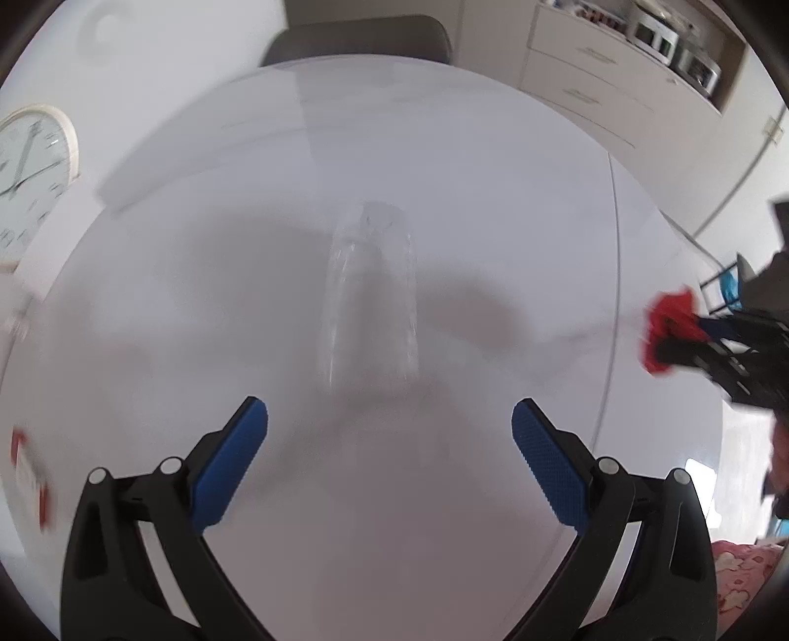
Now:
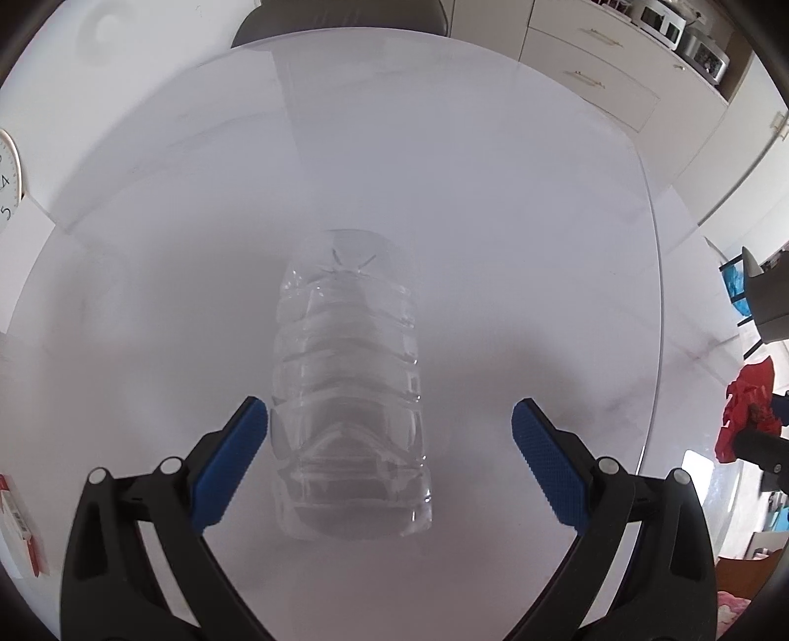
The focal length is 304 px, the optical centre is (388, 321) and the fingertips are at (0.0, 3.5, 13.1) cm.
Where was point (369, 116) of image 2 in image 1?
[382, 132]
